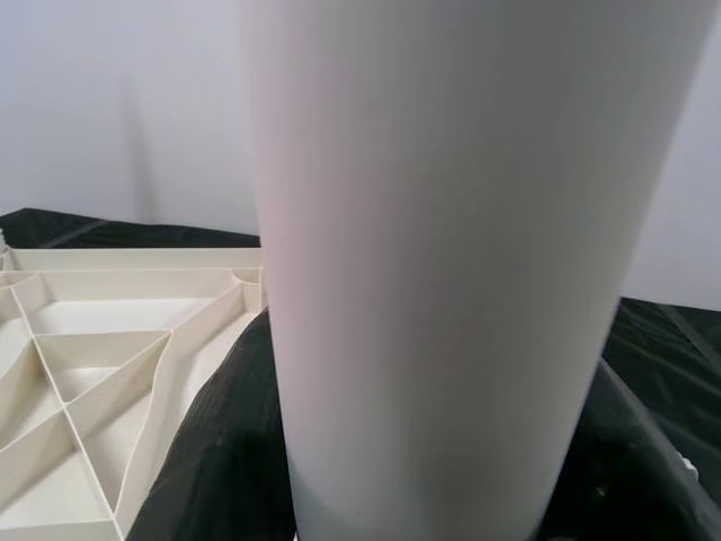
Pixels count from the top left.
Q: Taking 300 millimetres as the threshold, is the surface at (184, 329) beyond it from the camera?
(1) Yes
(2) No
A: 1
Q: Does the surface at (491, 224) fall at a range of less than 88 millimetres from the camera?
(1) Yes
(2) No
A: 1
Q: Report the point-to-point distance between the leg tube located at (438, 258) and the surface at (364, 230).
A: 9 millimetres.
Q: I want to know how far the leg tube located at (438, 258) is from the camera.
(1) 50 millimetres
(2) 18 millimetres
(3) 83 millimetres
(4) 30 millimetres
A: 1
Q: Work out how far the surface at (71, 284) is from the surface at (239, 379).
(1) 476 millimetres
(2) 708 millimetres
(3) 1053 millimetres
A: 1
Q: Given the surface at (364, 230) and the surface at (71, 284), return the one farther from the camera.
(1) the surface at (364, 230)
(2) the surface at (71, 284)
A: 2
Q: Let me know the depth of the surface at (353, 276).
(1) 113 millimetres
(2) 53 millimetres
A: 2
